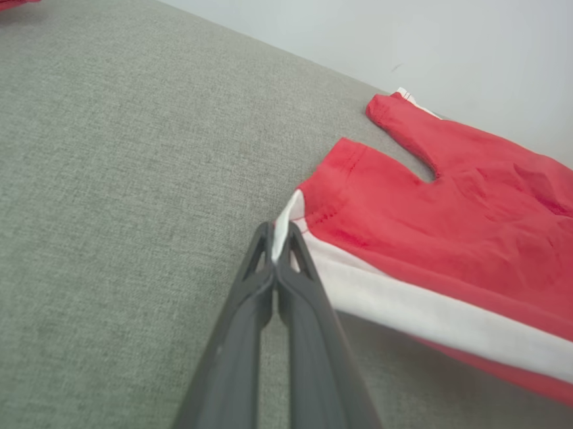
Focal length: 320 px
1. The point at <383, 339> is how far from the camera in mm?
155 millimeters
2. From where the camera stands, is the point at <377, 75> or the point at <572, 184> closer?
the point at <572, 184>
3. Need depth of the point at <535, 405> from the camera. Use mm.
165 millimeters
4. What's the distance from my viewpoint to the point at <239, 101> in mm?
237 millimeters
